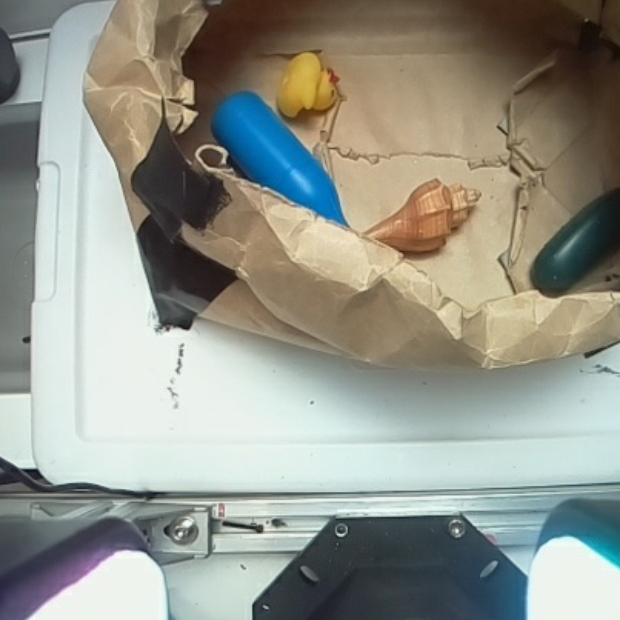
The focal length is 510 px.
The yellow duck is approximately 3.0 cm in width.
